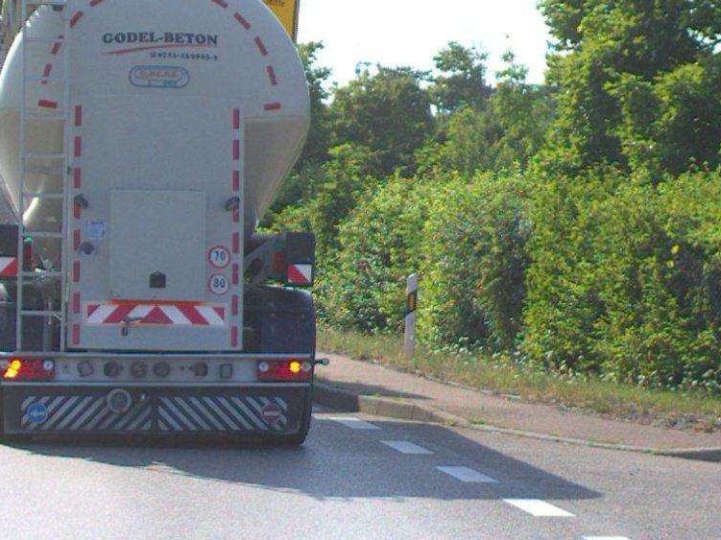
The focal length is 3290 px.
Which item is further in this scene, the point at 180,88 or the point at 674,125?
the point at 674,125

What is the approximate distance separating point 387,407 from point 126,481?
9.31 meters

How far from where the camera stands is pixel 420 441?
2655 cm

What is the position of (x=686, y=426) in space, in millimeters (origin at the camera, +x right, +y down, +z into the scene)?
(2801, 1338, 28186)

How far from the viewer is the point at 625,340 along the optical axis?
3277 cm

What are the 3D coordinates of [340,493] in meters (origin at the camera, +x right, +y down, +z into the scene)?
(-0.13, 1.43, 21.15)

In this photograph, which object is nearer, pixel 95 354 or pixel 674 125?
pixel 95 354

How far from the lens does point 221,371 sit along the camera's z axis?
24.9m

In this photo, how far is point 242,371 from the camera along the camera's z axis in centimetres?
2485

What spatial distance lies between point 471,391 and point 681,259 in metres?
2.41

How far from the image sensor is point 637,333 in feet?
108

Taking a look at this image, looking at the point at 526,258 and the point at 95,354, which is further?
the point at 526,258

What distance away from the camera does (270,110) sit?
994 inches

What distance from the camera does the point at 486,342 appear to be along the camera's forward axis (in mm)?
40144

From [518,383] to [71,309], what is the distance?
8.82 meters

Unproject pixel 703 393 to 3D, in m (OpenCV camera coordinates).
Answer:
(3.21, 1.16, 30.83)

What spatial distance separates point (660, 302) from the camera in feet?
107

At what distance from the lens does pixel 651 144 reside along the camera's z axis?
39.9 m

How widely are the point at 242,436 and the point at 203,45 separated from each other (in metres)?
3.32

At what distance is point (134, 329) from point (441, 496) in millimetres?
4623

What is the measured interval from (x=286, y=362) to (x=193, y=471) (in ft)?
7.91
